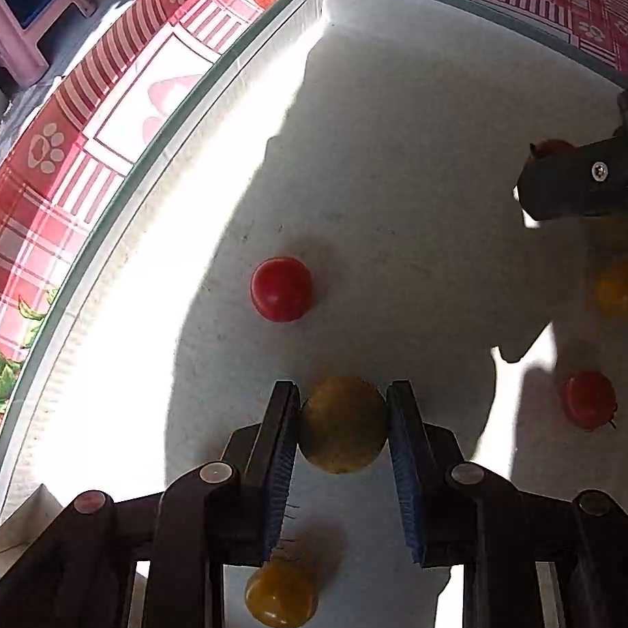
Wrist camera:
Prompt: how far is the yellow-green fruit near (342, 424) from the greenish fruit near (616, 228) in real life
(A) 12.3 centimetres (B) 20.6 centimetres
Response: A

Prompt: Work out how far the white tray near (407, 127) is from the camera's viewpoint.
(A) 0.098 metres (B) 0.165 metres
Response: B

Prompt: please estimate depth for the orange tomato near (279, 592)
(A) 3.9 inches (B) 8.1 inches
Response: A

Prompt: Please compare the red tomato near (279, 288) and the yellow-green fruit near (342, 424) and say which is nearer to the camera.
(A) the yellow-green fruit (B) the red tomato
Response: A

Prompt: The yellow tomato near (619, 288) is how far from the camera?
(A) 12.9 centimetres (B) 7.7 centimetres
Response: A

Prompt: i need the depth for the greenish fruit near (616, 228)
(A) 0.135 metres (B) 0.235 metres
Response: A

